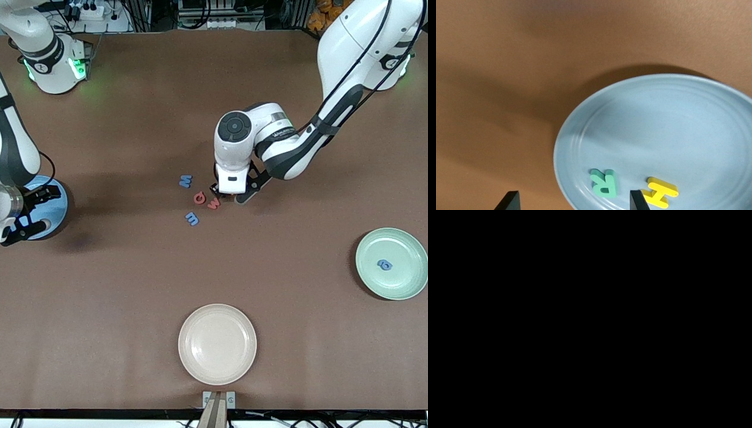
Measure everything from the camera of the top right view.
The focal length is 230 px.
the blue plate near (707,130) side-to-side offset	Right: 11.1 cm.
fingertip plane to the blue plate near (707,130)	3.4 cm.
